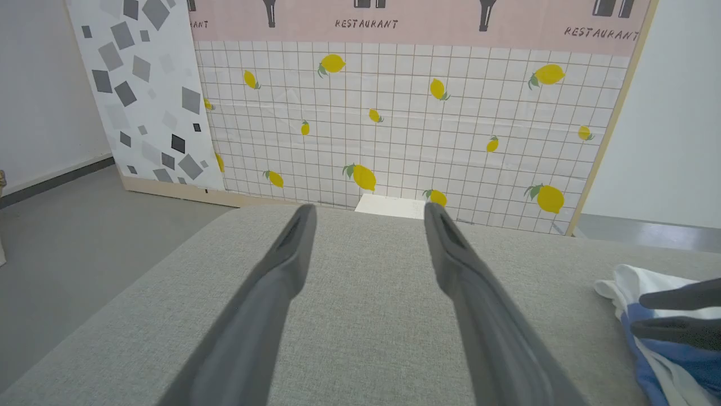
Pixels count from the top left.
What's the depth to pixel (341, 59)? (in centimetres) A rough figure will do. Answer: 82 centimetres.
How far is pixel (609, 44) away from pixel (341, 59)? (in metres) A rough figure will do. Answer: 0.71 metres.
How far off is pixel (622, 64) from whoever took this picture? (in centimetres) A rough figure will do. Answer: 67 centimetres.
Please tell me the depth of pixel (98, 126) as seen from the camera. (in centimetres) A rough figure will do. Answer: 145 centimetres.
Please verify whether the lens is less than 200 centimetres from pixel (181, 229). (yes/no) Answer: Yes.
